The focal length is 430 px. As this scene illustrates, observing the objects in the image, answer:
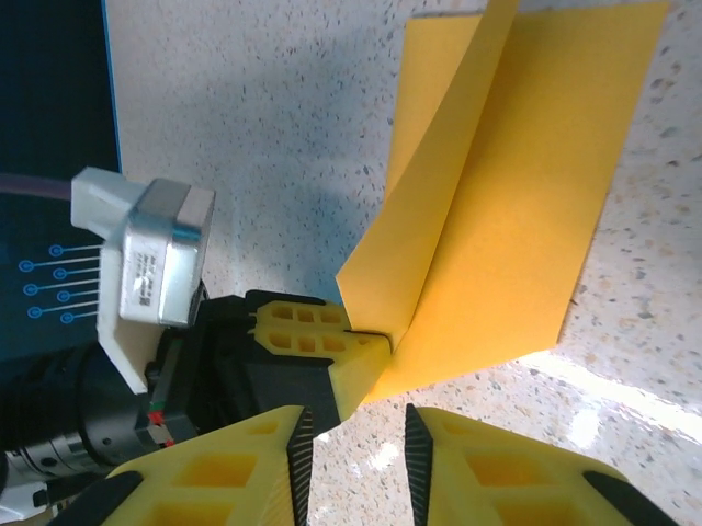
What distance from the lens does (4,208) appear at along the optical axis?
1.928 ft

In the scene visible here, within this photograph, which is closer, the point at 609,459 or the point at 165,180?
the point at 609,459

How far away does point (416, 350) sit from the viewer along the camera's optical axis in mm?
196

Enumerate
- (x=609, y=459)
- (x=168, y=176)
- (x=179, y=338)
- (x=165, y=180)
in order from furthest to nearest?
(x=168, y=176) → (x=179, y=338) → (x=165, y=180) → (x=609, y=459)

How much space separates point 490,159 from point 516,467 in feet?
0.371

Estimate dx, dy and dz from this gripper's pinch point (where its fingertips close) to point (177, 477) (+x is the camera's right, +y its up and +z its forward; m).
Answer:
(-0.027, 0.004, -0.031)

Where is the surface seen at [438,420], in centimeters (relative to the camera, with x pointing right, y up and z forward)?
(1.6, -2.9, 8.0)

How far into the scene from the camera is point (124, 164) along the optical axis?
0.589m

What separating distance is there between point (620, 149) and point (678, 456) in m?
0.089

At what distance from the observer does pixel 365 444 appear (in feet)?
0.784

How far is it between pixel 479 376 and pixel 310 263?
0.122 meters

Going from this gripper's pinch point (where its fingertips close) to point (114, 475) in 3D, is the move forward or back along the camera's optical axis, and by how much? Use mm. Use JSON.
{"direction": "back", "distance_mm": 31}

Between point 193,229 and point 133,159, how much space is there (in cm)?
49.0

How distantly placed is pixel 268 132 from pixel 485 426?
240 millimetres

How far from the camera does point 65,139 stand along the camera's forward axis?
0.599m

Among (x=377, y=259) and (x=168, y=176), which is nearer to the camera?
(x=377, y=259)

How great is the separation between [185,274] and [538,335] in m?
0.121

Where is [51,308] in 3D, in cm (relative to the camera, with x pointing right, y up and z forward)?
(-46.4, -6.3, 65.3)

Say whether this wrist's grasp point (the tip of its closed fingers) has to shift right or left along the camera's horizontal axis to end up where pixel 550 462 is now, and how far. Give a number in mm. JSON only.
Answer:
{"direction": "right", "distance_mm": 28}

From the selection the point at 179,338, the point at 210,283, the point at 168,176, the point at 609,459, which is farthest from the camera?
the point at 168,176

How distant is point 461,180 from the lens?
0.164m

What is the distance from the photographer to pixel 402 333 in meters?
0.199

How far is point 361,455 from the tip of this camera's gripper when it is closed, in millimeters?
168

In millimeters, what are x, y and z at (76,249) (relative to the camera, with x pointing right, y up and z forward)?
(-422, 28, 650)

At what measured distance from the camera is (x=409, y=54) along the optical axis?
17.5cm

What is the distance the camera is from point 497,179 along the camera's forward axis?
15.2 centimetres

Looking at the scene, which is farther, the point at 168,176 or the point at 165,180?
the point at 168,176
